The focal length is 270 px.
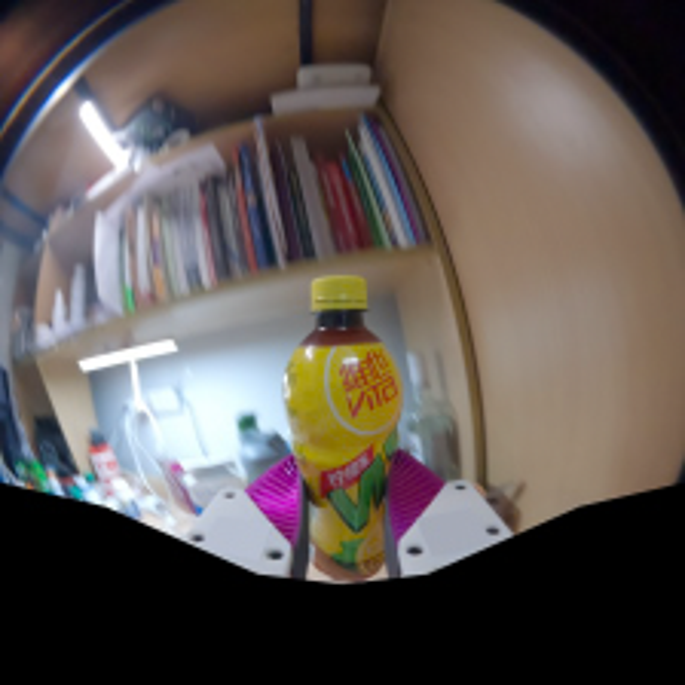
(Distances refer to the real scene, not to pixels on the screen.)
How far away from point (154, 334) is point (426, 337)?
22.36 inches

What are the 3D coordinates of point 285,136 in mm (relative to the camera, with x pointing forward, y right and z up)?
(415, -119, 419)

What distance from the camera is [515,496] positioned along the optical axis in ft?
0.885

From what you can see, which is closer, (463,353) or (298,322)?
(463,353)

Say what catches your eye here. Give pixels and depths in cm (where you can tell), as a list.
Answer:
- wooden bookshelf [261, 292]: 39.7 cm
- bright ceiling light [102, 133]
- pale cream wall [551, 185]
- yellow bottle [344, 429]

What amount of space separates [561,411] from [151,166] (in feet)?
2.351

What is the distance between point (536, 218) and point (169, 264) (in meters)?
0.545

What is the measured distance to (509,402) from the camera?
29.4cm

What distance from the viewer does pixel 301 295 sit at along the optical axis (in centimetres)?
47.1

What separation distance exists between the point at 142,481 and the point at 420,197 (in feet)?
3.179

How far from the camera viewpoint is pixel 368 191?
0.420 metres

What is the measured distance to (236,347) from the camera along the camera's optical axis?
71.1cm

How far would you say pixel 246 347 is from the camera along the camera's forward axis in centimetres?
71.4

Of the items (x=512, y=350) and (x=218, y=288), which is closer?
(x=512, y=350)

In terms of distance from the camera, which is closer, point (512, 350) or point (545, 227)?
point (545, 227)

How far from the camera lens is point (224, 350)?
0.707 metres

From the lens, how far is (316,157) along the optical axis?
434 mm

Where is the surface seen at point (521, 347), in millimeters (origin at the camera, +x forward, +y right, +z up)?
(261, 206, -7)
